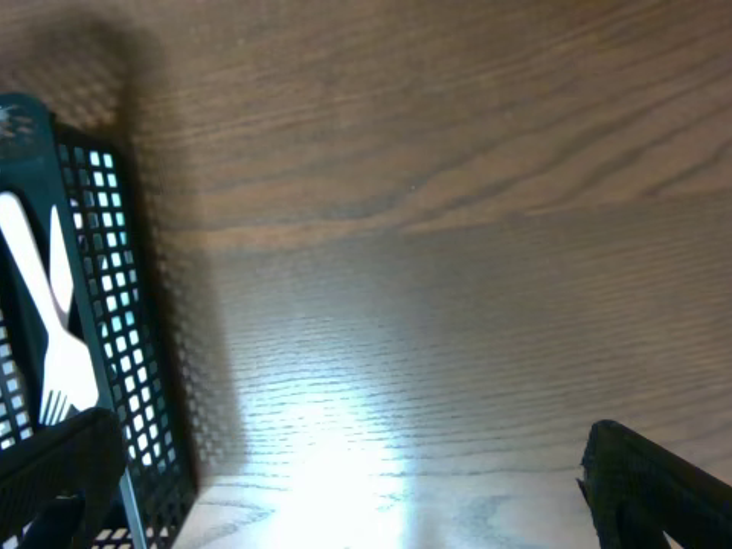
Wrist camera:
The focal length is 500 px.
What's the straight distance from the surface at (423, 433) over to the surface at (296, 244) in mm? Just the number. 150
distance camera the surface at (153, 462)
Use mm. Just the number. 298
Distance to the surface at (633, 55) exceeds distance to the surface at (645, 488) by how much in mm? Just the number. 207
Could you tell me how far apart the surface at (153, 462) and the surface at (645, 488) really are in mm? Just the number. 293
